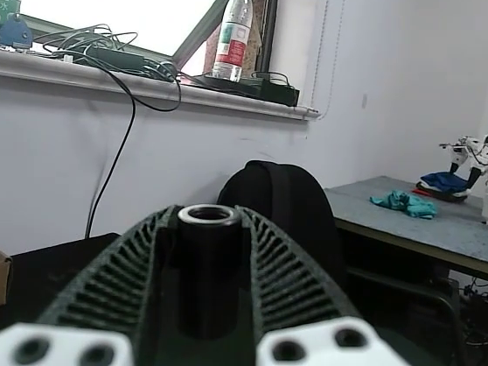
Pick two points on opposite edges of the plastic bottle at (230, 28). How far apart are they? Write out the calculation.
True size ≈ 5.8 cm
Edge pixels: (221, 26), (248, 32)
Size in pixels = √((248 - 221)² + (32 - 26)²) = 28 px
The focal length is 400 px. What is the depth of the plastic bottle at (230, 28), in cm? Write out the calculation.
Depth = focal length · true size / size in pixels = 400 · 5.8 / 28 = 82.9 cm
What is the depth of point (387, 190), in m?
1.640
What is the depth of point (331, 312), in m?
0.085
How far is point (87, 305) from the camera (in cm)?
8.6
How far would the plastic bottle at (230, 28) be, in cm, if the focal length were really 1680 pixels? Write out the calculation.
Depth = focal length · true size / size in pixels = 1680 · 5.8 / 28 = 348.0 cm
